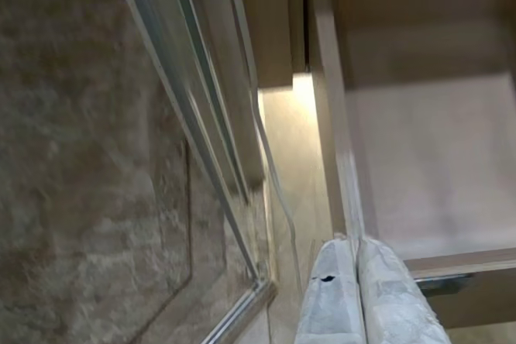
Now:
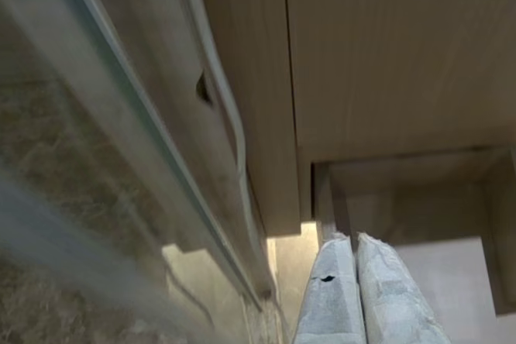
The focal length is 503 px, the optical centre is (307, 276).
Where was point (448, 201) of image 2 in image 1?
[467, 36]
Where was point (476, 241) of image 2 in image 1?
[504, 78]
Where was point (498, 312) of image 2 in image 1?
out of view
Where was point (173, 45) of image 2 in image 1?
out of view
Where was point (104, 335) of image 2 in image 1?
[65, 236]
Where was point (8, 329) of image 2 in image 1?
out of view
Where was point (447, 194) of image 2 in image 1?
[465, 28]
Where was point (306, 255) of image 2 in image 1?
[300, 151]
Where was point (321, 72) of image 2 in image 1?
out of view
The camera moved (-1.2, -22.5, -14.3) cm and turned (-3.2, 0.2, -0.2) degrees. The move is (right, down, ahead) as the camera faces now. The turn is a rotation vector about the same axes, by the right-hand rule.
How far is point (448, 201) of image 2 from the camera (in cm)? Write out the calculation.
Same point in image 1: (467, 36)
Lens distortion: small
With the camera's turn undone = (467, 36) rotated by (3.2, -0.2, 0.2) degrees = (471, 1)
Disparity in y = 1 - 201 = -200 px
Pixels from centre = 1 - 276 = -275 px
Depth = (focal length * move down - pixels from centre * move ahead) / disparity = (503 * (-22.5) - (-275) * (-14.3)) / (-200) = (-11317.5 - 3932.5) / (-200) = -15250 / (-200) = 76.2 cm
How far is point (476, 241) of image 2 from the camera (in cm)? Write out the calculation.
Same point in image 1: (504, 78)
Lens distortion: small
With the camera's turn undone = (504, 78) rotated by (3.2, -0.2, 0.2) degrees = (507, 46)
Disparity in y = 46 - 241 = -195 px
Pixels from centre = 46 - 276 = -230 px
Depth = (focal length * move down - pixels from centre * move ahead) / disparity = (503 * (-22.5) - (-230) * (-14.3)) / (-195) = (-11317.5 - 3289) / (-195) = -14606.5 / (-195) = 74.9 cm
